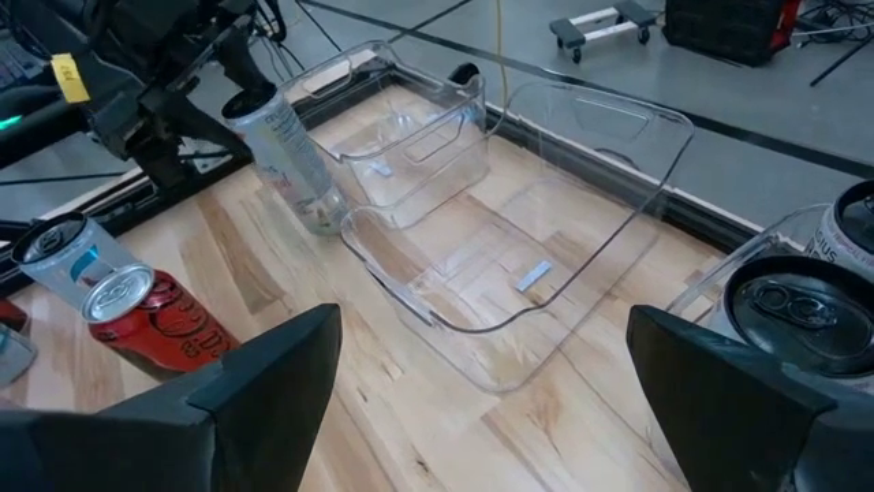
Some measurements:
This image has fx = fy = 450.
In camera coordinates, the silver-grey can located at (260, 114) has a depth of 39 centimeters.
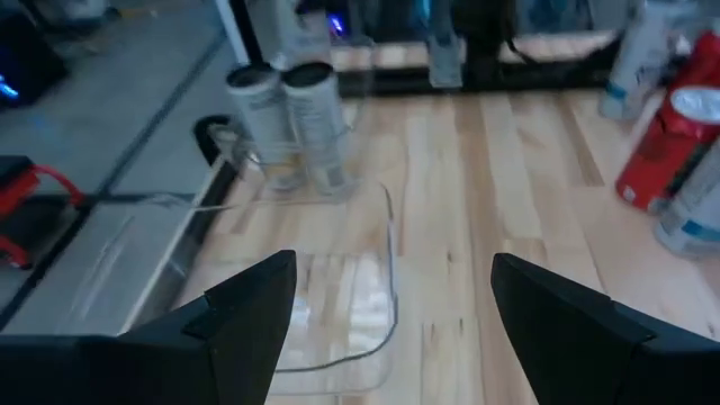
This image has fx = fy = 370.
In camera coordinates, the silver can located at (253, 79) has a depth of 39 centimeters.
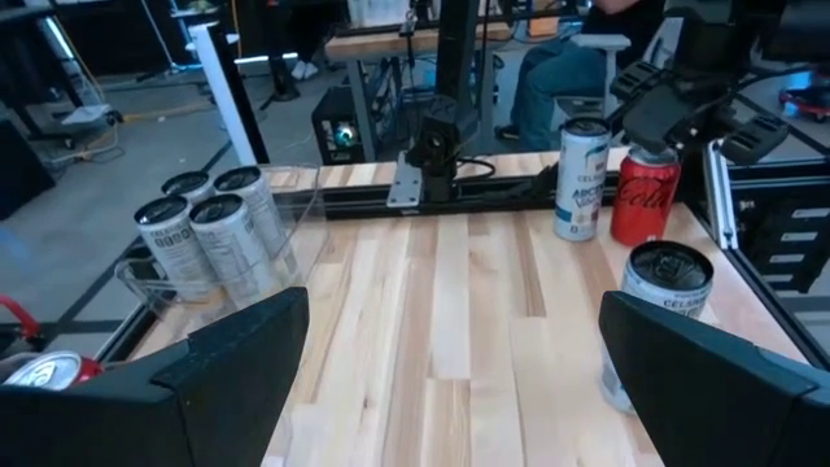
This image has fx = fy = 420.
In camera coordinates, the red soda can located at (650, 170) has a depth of 49 centimeters.
